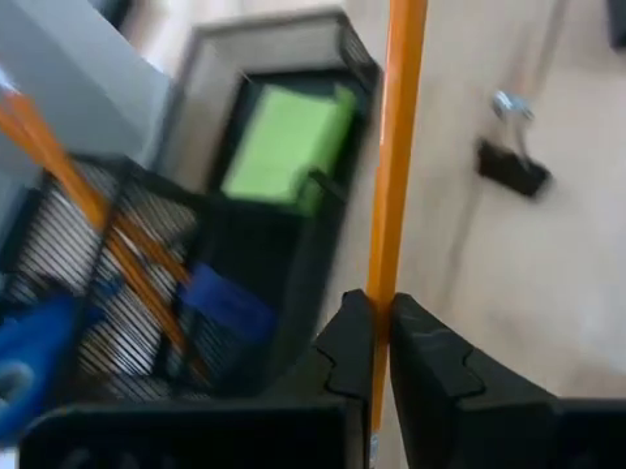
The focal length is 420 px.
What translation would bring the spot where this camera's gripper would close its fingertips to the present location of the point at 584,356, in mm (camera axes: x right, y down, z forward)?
(94, 30, 56)

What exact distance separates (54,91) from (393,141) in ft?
0.727

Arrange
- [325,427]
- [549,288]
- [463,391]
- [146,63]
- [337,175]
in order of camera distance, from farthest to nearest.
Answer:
[146,63]
[337,175]
[549,288]
[463,391]
[325,427]

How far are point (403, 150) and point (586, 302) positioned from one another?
0.133m

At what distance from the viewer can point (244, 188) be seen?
26.0 centimetres

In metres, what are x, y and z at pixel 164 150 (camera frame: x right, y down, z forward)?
(-0.101, -0.058, 0.297)

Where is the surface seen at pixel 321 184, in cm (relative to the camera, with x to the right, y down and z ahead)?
(0.4, -2.4, 20.5)

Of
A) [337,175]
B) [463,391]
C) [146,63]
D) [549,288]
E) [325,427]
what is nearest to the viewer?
[325,427]

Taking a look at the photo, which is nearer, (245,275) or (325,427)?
(325,427)

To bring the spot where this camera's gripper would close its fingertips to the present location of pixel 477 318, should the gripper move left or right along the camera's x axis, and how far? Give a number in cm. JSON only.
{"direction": "right", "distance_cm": 5.8}

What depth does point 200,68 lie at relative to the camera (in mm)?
264

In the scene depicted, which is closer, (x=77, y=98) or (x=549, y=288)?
(x=549, y=288)

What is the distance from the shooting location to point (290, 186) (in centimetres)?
24.8

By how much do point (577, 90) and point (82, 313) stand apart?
0.245 metres

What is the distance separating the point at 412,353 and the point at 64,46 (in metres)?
0.246

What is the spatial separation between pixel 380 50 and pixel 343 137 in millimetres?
64

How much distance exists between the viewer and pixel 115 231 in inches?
7.65

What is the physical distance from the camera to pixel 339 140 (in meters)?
0.234

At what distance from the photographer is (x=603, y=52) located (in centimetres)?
19.3

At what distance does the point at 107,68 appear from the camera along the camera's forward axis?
0.862 feet

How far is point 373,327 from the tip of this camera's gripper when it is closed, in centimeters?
2.3

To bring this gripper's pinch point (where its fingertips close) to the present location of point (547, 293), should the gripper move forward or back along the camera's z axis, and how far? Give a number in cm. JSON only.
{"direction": "forward", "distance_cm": 6.9}

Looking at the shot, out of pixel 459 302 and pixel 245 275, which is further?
pixel 245 275

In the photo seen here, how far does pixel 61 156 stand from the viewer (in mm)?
187

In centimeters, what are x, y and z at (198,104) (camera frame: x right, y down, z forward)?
(-7.4, -8.5, 28.2)

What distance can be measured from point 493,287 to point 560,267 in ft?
0.096

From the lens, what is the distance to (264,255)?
0.249 metres
